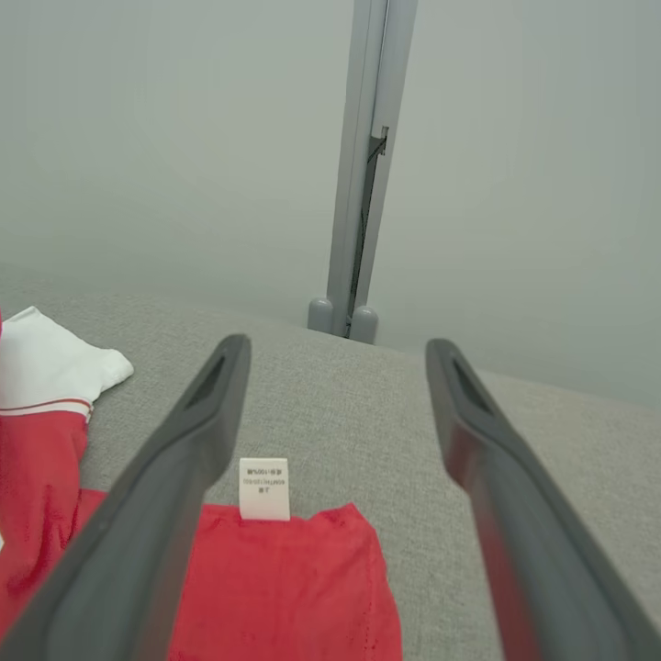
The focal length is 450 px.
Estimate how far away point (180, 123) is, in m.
0.608
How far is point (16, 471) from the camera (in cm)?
21.3
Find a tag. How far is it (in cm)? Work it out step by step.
Pixel: (264, 489)
Edges: (264, 458), (264, 520)
Size in the image = 520 - 458 = 62 px
Physical size ≈ 3.1 cm
Distance from the camera = focal length * physical size / size in the image = 450 * 3.1 / 62 = 22.5 cm
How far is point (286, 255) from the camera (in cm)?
67.0
